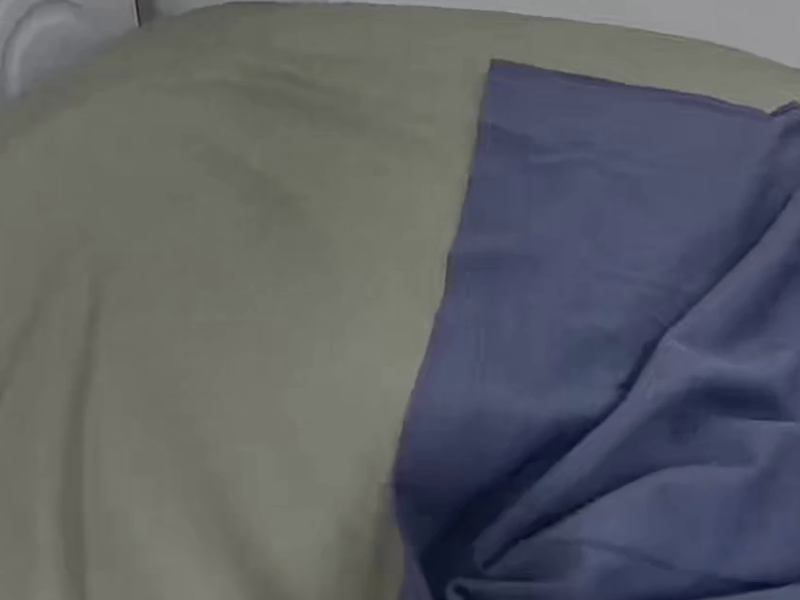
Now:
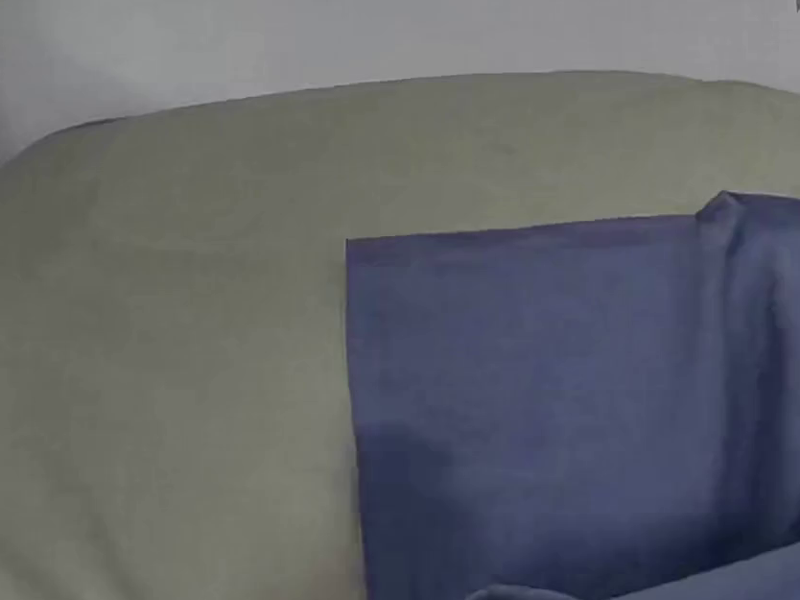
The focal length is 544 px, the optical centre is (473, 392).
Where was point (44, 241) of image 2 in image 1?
[223, 45]
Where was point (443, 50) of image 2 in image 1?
[585, 1]
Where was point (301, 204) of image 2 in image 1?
[452, 48]
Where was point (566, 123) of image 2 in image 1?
[679, 57]
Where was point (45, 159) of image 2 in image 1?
[218, 13]
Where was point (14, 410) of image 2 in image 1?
[190, 106]
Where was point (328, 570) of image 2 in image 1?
[436, 174]
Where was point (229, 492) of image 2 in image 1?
[369, 139]
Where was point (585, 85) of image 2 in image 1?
[703, 47]
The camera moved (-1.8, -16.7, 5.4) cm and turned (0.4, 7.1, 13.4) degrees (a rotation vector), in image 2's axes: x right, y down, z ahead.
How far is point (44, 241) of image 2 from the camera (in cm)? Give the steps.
Same point in image 1: (223, 45)
Lens distortion: too large to triangulate
Depth by eye ~ 40.7 cm
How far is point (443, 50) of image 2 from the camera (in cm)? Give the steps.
Same point in image 1: (585, 1)
Lens distortion: too large to triangulate
Depth by eye ~ 77.2 cm
